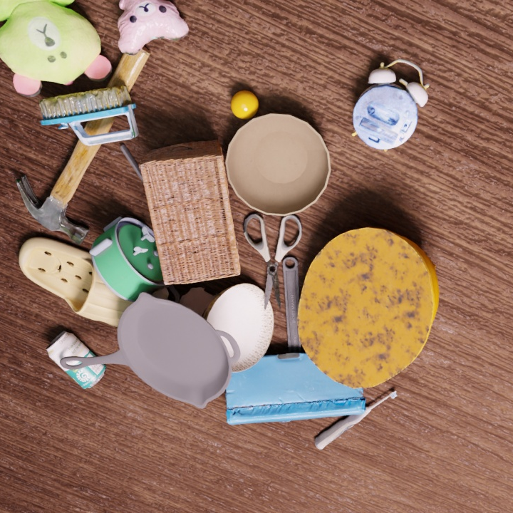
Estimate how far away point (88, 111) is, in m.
0.905
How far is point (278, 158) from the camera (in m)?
0.937
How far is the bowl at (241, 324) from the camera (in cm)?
106.3
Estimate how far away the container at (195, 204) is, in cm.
96.6
